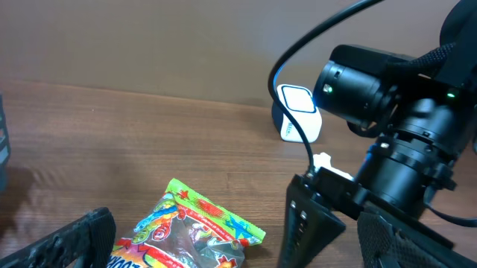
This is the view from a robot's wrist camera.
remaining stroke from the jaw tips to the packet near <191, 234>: 11.7 centimetres
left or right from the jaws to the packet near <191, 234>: Left
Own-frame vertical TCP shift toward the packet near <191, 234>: Down
